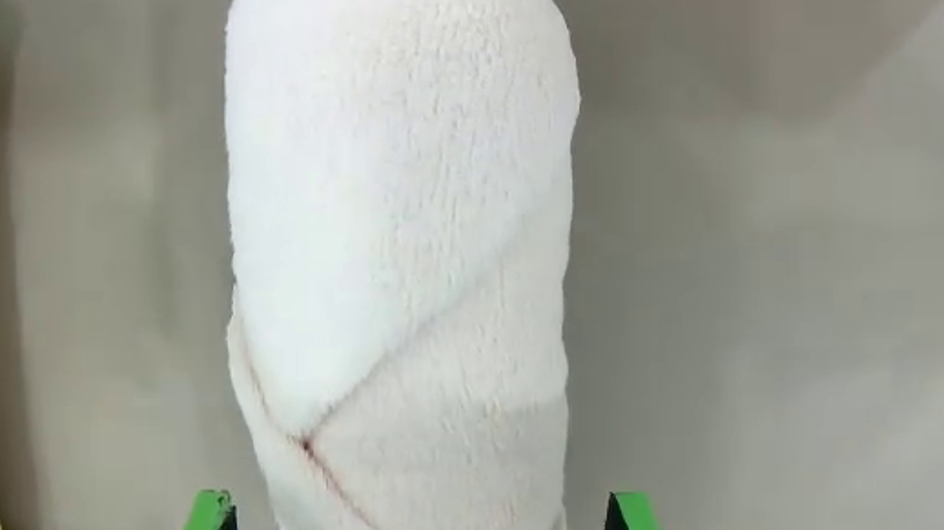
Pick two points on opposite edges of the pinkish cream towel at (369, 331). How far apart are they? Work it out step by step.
Real size ~ 7.1 cm
Edge pixels: (228, 331), (562, 331)
Size in the image = 562 - 228 = 334 px
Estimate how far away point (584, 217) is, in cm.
17.8
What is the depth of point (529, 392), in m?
0.129
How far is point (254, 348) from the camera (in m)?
0.129
